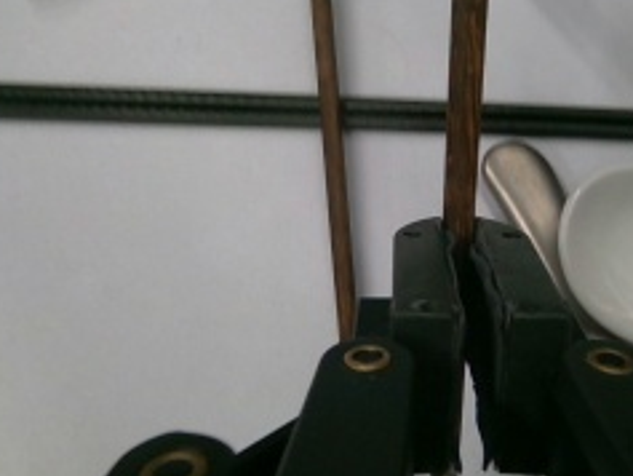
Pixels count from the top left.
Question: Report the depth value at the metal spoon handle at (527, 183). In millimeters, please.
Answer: 151 millimeters

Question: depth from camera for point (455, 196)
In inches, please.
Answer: 3.6 inches

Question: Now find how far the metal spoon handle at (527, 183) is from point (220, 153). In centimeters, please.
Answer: 9.3 centimeters

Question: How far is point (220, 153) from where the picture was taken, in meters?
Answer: 0.185 meters

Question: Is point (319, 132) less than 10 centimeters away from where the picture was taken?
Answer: no

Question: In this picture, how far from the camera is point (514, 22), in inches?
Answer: 6.7 inches

